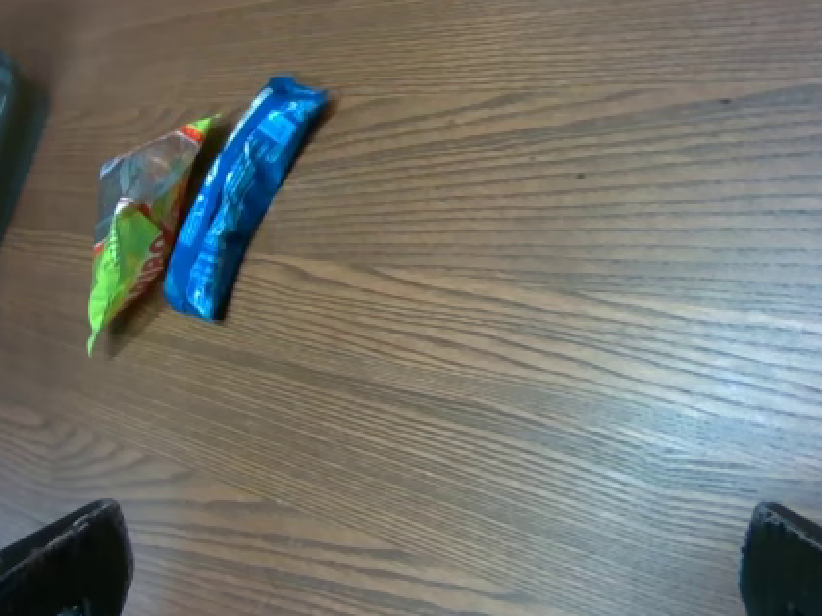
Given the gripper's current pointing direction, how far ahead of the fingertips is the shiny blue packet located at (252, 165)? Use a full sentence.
Moving straight along its axis, the tool tip reaches the level of the shiny blue packet located at (252, 165) after 38.0cm.
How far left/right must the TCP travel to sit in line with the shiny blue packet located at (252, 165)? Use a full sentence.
The left/right gap between the gripper fingers and the shiny blue packet located at (252, 165) measures 13.1cm to the left.
